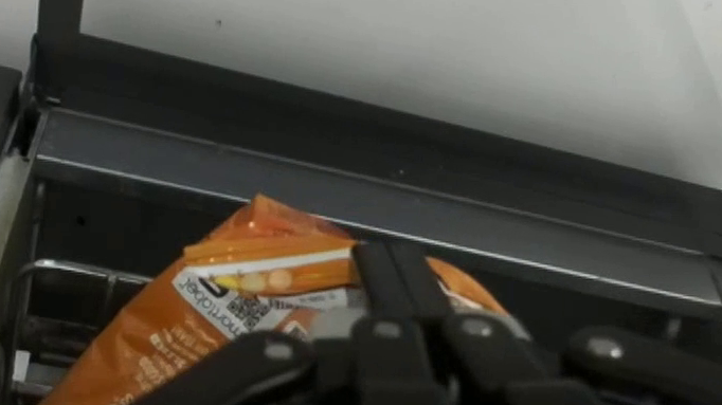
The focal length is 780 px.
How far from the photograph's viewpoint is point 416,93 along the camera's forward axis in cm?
25.3

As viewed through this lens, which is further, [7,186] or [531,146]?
[531,146]

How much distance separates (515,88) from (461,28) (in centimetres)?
3.0

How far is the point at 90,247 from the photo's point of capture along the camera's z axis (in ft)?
0.84

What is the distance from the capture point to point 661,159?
0.28m

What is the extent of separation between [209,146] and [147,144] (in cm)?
2.1

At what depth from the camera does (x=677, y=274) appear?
0.31 m

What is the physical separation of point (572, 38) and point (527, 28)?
14 mm

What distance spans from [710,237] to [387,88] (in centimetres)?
14.2

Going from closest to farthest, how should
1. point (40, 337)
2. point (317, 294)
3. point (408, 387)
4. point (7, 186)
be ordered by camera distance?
point (408, 387)
point (317, 294)
point (7, 186)
point (40, 337)

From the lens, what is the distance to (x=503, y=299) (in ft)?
0.96

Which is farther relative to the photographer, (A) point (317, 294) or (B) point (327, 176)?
(B) point (327, 176)

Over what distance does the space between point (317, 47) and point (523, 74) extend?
0.212 feet

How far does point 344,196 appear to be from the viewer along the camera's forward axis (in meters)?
0.27

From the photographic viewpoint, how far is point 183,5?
22.5cm

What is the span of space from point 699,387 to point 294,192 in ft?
0.53

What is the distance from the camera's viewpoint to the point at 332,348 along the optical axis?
0.13 m

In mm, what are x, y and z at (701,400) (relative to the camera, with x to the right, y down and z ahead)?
(46, 27, 115)

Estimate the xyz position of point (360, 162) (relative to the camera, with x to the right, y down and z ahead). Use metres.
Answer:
(-0.001, -0.014, 0.271)

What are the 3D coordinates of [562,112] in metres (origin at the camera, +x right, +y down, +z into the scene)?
(0.063, -0.029, 0.262)

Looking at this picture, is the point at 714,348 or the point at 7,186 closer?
the point at 7,186

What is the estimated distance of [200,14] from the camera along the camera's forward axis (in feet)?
0.75

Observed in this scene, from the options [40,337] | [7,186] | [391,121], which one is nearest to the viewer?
[7,186]
